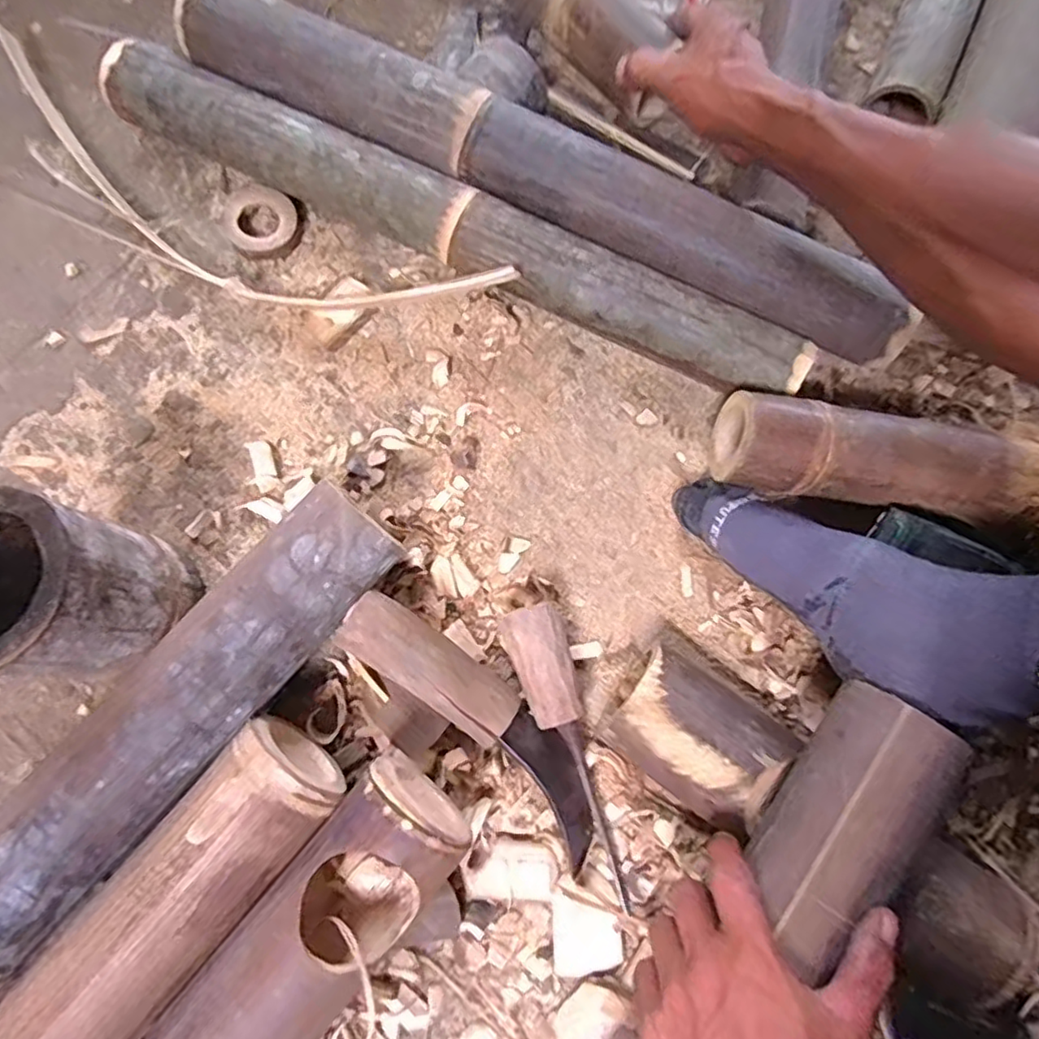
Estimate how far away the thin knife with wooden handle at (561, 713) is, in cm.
44.3
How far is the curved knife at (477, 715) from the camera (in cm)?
42.9
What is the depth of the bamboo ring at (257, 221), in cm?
52.6
